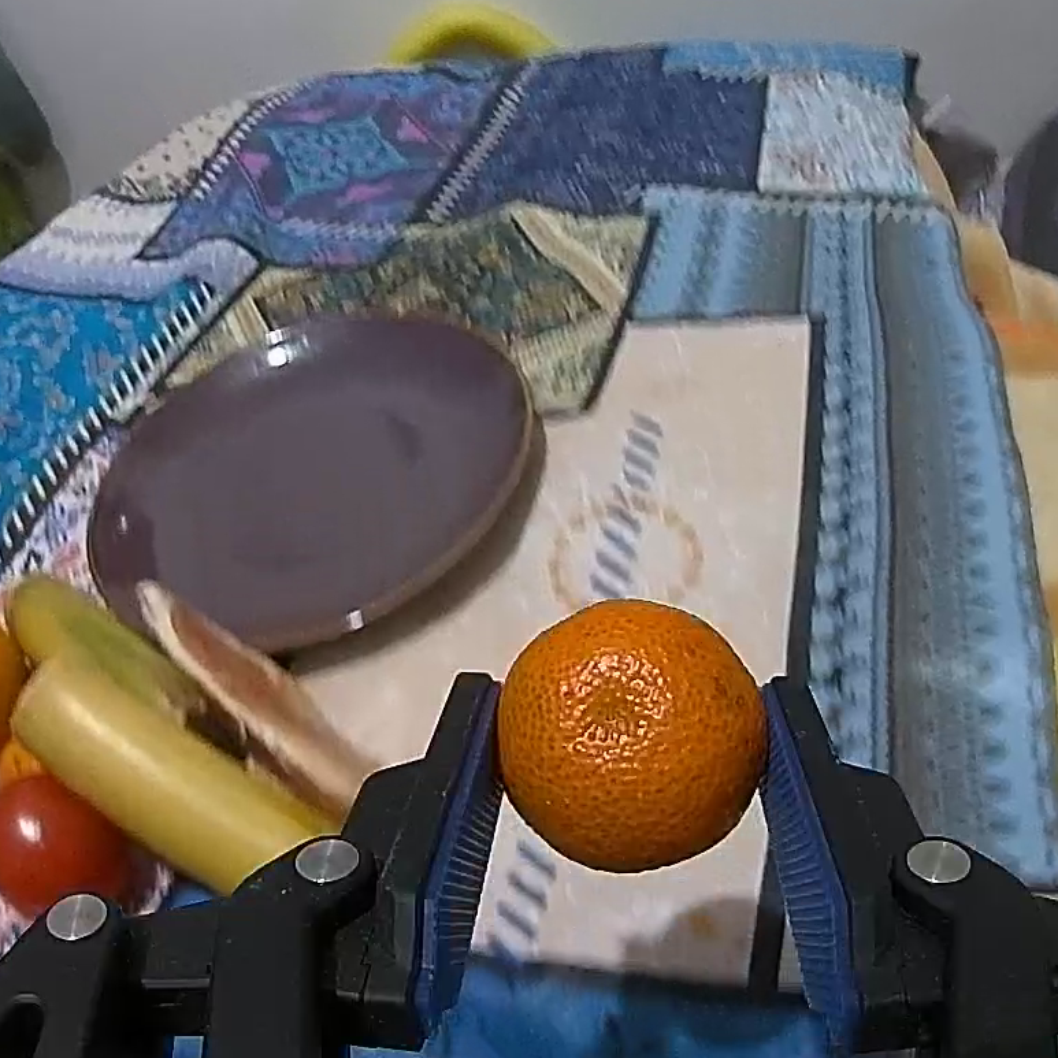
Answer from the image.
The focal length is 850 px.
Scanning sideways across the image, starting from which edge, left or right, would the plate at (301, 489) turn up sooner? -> left
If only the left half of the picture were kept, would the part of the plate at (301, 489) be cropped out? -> no
